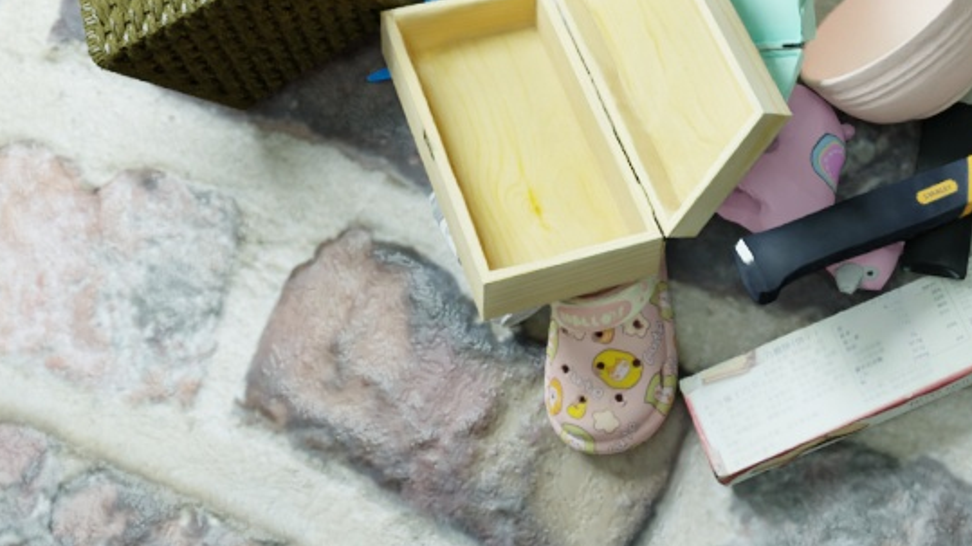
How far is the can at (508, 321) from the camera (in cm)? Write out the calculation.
Edges: (430, 199), (533, 316)
Physical size parallel to the image plane ≈ 11.1 cm
Size in the image = √((533 − 430)² + (316 − 199)²) = 156 px
Focal length ≈ 1650 px
Distance = focal length × physical size ÷ size in the image = 1650 × 11.1 ÷ 156 = 117.4 cm
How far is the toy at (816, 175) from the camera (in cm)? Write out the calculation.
Edges: (747, 172), (897, 266)
Physical size parallel to the image plane ≈ 12.3 cm
Size in the image = √((897 − 747)² + (266 − 172)²) = 177 px
Distance = focal length × physical size ÷ size in the image = 1650 × 12.3 ÷ 177 = 114.7 cm
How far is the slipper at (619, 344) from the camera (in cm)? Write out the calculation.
Edges: (660, 256), (579, 451)
Physical size parallel to the image plane ≈ 14.5 cm
Size in the image = √((660 − 579)² + (451 − 256)²) = 211 px
Distance = focal length × physical size ÷ size in the image = 1650 × 14.5 ÷ 211 = 113.4 cm
